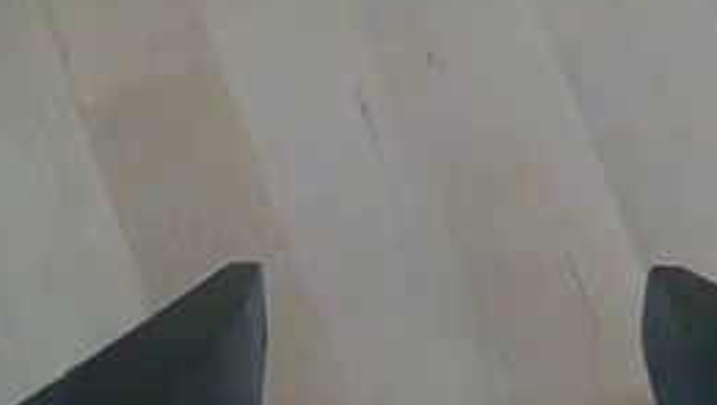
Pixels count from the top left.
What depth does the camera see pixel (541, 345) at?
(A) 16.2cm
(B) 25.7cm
(B) 25.7cm
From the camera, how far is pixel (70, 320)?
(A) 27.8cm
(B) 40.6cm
(A) 27.8cm
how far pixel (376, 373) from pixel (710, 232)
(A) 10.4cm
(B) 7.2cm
(A) 10.4cm
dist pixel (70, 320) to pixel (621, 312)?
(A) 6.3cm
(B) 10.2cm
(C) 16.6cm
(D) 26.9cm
(C) 16.6cm
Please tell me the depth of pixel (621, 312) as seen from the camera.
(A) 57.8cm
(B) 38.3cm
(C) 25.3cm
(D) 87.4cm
(C) 25.3cm
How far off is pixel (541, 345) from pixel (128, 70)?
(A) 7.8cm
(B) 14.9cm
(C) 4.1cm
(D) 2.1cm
(B) 14.9cm
